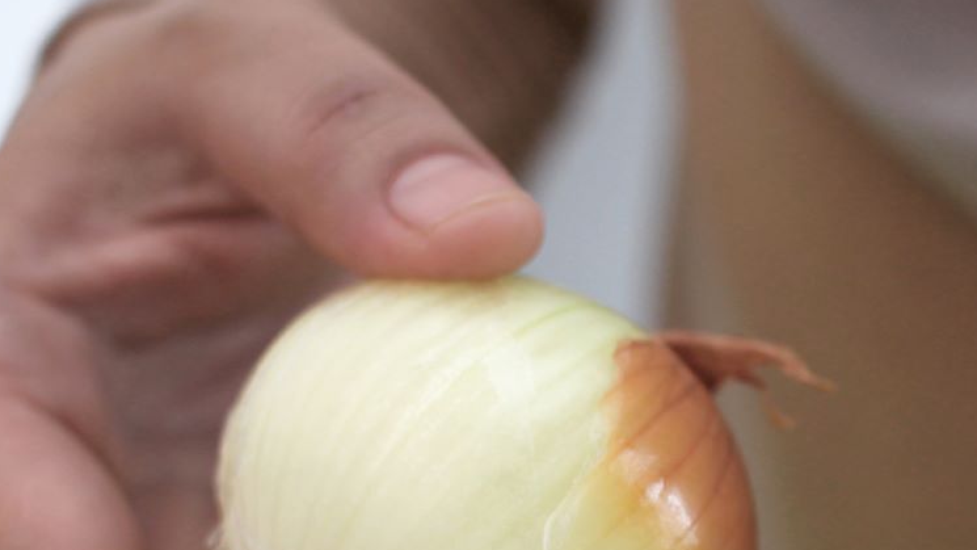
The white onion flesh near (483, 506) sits 37 cm from the camera.
